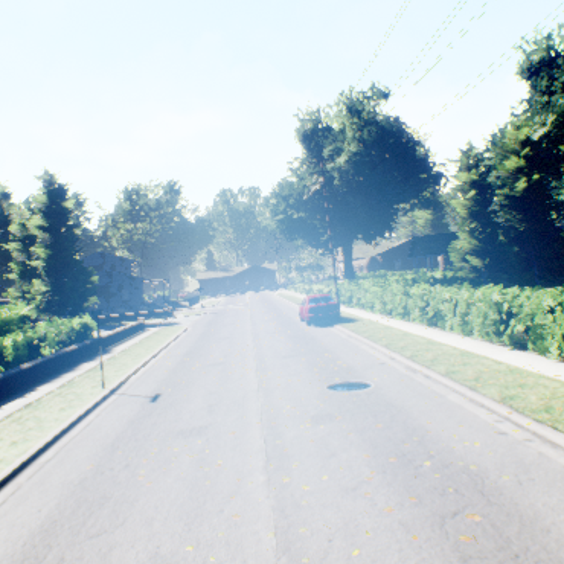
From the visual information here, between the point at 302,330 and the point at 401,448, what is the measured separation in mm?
18140

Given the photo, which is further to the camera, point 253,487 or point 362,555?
point 253,487

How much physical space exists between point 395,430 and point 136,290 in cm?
6613

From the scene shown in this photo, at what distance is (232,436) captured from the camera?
31.0ft

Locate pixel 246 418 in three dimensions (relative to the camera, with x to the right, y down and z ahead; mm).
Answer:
(-808, 2904, 10618)

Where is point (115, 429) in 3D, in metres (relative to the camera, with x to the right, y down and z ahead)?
(-3.71, 3.23, 10.69)

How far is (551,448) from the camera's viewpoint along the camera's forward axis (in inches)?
305

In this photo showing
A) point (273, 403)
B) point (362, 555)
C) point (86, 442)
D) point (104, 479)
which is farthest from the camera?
point (273, 403)

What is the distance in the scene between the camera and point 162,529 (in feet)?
20.0

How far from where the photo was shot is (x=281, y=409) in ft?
36.4

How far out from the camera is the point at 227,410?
37.3 feet

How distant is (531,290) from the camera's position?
50.7 ft

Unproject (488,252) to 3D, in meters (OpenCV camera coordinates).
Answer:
(16.88, -2.56, 41.74)

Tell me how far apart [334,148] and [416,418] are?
4843 cm

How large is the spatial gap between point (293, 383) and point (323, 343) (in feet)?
23.3

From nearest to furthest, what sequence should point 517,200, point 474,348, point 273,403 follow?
1. point 273,403
2. point 474,348
3. point 517,200

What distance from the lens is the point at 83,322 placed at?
2431cm

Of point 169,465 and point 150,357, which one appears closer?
point 169,465

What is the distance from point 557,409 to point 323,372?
21.7 ft

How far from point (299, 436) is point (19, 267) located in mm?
63546

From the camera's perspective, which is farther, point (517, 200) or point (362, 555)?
point (517, 200)

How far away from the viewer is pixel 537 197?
41.1 m

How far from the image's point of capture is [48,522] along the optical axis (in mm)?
6538
